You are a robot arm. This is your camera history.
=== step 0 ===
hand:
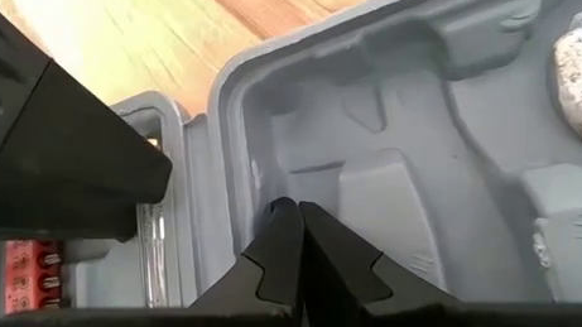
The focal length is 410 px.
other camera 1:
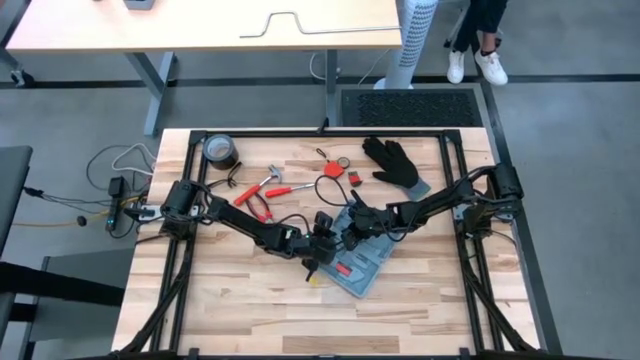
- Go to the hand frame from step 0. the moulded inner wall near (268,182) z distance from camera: 12.2 centimeters
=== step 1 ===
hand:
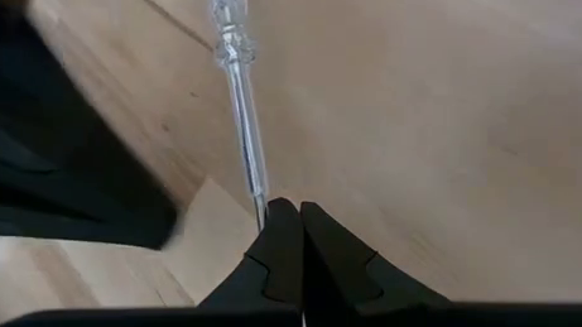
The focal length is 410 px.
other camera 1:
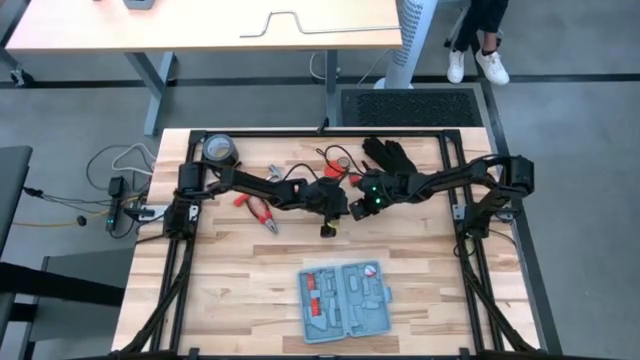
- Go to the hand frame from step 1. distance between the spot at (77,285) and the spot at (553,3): 21.1 centimeters
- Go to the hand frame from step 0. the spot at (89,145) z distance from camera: 10.4 centimeters
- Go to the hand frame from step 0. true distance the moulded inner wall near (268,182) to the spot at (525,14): 7.7 centimeters
